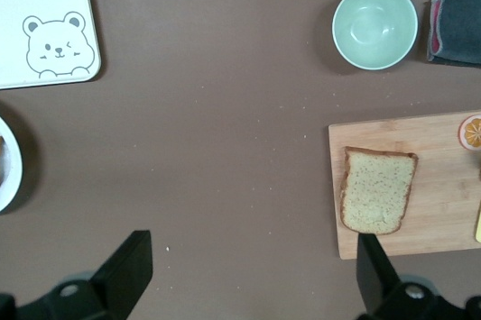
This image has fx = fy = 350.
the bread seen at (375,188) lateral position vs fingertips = 16.6 centimetres to the right
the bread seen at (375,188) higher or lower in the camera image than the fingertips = higher
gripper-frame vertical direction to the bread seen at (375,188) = down
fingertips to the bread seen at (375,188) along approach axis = 38.3 centimetres
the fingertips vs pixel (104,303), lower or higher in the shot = higher
